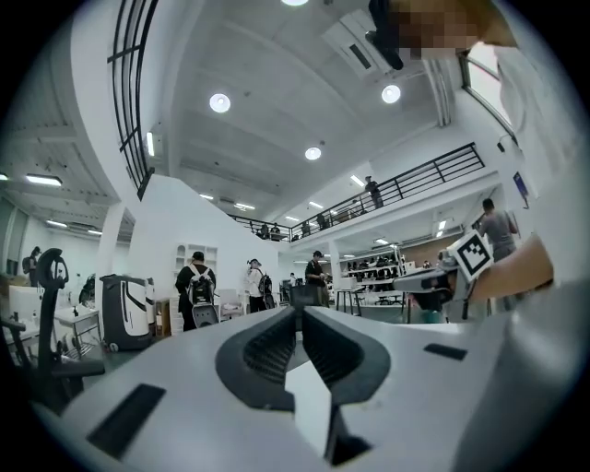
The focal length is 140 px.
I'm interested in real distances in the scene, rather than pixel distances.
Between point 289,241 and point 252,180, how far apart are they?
3.67 meters

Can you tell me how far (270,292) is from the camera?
310.2cm

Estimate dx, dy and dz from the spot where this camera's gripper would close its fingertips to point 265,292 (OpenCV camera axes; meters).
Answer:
(-0.748, 1.258, 2.920)

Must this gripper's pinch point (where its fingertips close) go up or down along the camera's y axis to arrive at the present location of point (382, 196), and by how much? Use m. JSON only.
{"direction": "up", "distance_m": 1.307}

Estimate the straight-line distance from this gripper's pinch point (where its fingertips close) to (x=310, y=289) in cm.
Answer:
233.6

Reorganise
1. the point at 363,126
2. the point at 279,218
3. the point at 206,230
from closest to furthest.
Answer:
the point at 206,230 < the point at 363,126 < the point at 279,218

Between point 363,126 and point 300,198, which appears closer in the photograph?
point 363,126

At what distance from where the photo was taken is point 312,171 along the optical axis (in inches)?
239.59

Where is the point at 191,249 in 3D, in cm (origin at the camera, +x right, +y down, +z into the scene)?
(-244.8, 30.8, 275.1)

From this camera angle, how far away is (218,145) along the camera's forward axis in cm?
440.7

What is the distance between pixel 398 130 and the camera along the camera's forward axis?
334.1cm

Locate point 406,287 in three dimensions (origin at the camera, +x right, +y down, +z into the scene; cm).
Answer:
(21.3, 10.0, 22.2)

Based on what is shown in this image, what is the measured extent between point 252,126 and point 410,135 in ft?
17.56

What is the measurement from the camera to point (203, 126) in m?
3.53

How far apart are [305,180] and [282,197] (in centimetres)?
205.6

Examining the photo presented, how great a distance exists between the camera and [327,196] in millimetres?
7644

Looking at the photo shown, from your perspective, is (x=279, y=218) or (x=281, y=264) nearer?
(x=281, y=264)

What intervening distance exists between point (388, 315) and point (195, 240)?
524.8 cm

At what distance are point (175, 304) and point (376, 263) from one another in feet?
17.13

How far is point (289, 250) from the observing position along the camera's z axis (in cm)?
665.3

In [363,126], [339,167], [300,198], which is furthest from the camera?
[300,198]

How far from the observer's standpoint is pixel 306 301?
2.17 meters

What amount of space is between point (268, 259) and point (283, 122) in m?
4.65

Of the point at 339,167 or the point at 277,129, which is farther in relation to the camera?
the point at 339,167

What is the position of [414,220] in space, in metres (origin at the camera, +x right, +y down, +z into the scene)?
(3.578, -0.468, 3.480)

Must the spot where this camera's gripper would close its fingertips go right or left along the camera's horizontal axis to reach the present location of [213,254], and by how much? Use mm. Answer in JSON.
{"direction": "left", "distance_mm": 2057}

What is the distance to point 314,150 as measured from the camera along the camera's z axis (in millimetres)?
4122
